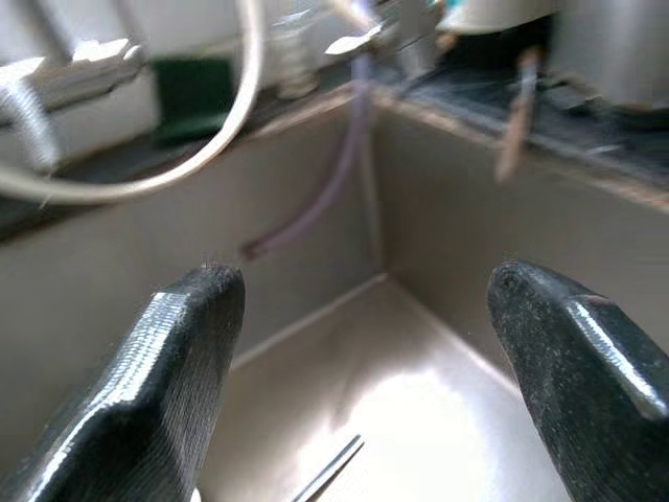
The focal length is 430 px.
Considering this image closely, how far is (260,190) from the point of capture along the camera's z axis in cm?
35.4

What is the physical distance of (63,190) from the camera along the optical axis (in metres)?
0.25

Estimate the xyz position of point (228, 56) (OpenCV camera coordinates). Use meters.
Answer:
(-0.088, -0.156, 0.332)

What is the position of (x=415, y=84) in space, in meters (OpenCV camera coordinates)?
(0.061, -0.134, 0.333)

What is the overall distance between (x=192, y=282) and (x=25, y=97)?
22.1 cm

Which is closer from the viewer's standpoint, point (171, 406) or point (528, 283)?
point (171, 406)

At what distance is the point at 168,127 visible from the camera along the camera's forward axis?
1.054 feet

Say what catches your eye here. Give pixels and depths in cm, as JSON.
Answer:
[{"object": "thin utensil", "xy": [325, 472], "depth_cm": 34.2}]

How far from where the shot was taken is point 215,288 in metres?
0.08

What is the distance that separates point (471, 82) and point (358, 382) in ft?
0.92

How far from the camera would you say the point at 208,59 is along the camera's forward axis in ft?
1.07

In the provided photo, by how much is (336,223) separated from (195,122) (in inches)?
6.30

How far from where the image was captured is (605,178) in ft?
0.72

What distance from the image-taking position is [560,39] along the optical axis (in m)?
0.27

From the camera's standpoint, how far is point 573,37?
9.99 inches

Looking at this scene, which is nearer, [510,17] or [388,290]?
[510,17]

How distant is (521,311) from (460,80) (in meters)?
0.29
